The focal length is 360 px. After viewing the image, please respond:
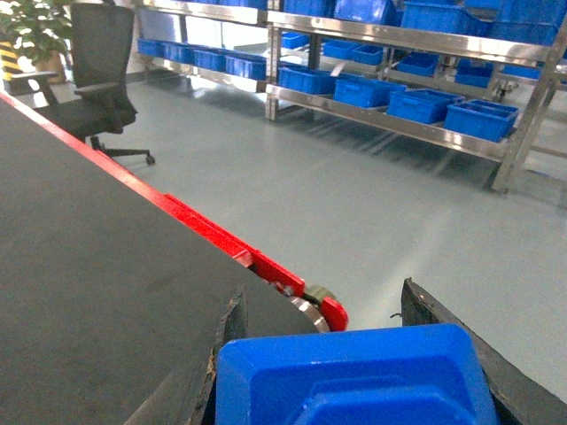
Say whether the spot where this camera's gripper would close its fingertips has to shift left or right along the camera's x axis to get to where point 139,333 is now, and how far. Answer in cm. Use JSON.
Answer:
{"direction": "left", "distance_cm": 17.8}

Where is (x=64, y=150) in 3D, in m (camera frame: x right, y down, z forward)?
(-0.500, -0.156, 0.783)

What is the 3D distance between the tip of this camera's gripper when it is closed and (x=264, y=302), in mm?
359

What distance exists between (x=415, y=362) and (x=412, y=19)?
2664 millimetres

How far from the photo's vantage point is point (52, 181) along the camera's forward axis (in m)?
0.673

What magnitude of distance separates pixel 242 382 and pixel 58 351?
1.313ft

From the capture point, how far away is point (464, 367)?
6.4cm

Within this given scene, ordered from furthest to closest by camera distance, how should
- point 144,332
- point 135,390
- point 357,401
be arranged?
point 144,332 > point 135,390 > point 357,401

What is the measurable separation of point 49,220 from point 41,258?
0.100 meters

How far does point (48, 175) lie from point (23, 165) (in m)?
0.080

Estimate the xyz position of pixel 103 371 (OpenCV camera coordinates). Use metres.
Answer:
(-0.189, 0.151, 0.357)

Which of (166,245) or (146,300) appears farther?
(166,245)

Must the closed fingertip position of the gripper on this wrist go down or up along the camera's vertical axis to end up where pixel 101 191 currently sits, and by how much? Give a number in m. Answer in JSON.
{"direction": "up", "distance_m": 0.078}

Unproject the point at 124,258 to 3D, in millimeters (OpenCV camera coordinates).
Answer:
(-234, 52, 500)

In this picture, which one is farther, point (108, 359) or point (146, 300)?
point (146, 300)

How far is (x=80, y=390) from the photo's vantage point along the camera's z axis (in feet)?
1.114

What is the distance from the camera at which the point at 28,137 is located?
32.64 inches

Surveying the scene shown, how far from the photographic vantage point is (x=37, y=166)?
71.8 cm

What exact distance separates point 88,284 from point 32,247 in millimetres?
132

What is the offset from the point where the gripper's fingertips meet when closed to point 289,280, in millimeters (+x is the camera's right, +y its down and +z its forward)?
(-12, 59, 395)

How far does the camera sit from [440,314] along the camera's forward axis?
0.078m

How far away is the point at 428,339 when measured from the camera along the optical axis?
0.067m

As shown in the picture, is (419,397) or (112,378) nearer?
(419,397)

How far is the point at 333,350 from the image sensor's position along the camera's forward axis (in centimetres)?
6.2

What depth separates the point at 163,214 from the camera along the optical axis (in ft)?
1.953

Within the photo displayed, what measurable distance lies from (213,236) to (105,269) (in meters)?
0.156

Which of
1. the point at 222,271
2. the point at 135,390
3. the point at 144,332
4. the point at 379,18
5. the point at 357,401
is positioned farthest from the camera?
the point at 379,18
